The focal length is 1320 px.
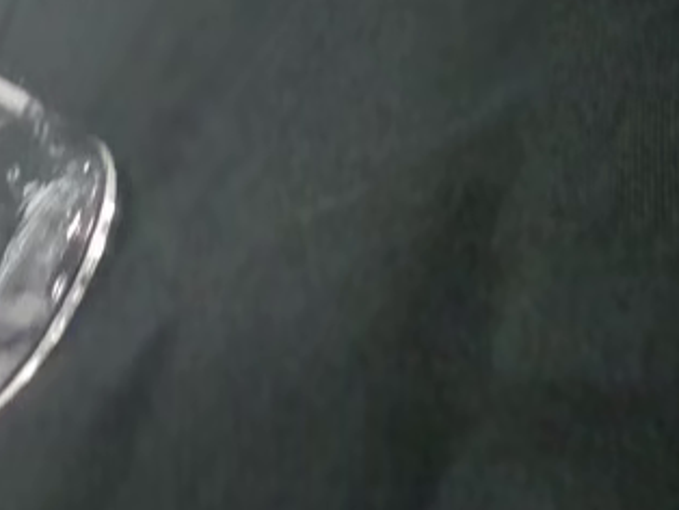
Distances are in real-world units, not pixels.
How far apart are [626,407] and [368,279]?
4.9cm

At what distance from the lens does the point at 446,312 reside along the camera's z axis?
0.141 m

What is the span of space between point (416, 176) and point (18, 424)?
10.1cm

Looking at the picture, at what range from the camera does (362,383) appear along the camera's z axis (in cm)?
14.8

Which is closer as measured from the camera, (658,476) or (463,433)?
(658,476)

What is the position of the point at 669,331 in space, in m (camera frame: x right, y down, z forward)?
(0.028, 0.006, 0.114)

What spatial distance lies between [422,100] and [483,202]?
27 millimetres

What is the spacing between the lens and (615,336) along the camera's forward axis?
11.9cm

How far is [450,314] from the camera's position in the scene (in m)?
0.141

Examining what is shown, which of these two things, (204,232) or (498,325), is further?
(204,232)

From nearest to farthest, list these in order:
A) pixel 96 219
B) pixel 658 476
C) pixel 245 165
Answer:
pixel 658 476, pixel 245 165, pixel 96 219

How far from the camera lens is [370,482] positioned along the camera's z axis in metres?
0.137

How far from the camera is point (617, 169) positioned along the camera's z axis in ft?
0.426

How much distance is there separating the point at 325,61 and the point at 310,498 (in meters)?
0.077

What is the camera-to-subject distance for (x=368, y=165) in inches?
6.73

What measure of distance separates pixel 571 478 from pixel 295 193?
3.10 inches

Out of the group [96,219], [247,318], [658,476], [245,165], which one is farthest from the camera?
[96,219]

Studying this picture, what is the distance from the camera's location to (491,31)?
6.38 inches

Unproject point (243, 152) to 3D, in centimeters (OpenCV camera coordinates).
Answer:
(-1.5, -1.6, 20.6)

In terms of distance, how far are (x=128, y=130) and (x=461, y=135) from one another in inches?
4.58

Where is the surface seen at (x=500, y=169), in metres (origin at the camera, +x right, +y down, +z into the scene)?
(0.018, -0.009, 0.146)

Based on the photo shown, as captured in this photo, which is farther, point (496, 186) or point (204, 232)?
point (204, 232)

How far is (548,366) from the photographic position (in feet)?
0.408
